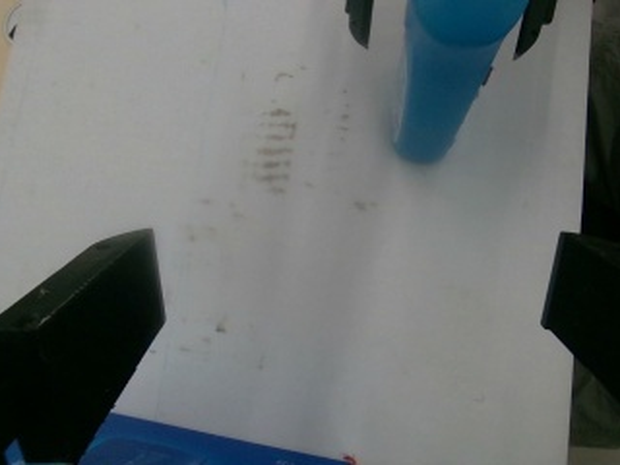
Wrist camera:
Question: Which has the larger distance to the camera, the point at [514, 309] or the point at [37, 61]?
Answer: point at [37, 61]

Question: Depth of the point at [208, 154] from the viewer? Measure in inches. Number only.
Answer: 13.9

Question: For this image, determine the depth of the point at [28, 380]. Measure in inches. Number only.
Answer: 2.4

